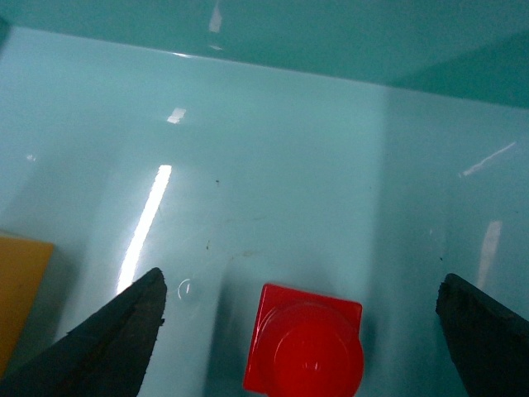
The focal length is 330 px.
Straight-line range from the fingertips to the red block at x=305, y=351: 2.6 cm.
